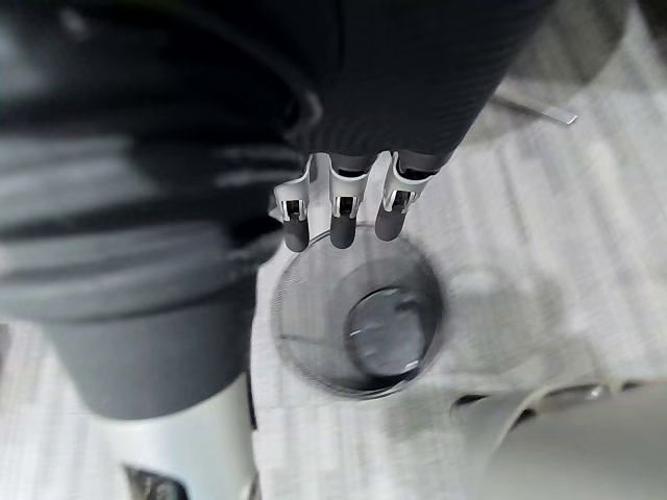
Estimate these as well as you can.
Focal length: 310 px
Pixel (517,220) sits deeper in the scene than pixel (186,127), by 51.6 centimetres.
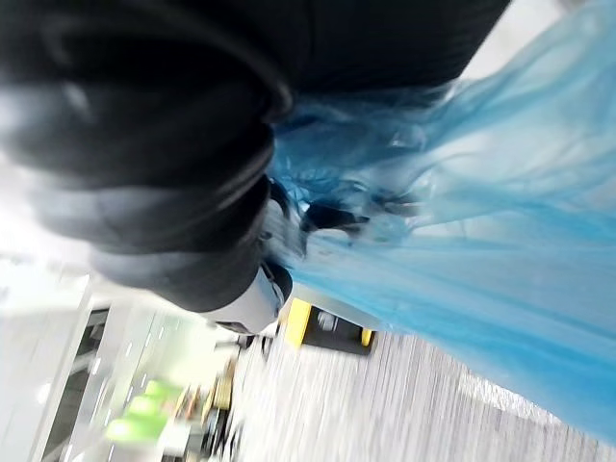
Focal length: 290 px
Pixel (441,120) sits deeper in the scene than pixel (96,68), by 8.5 centimetres.
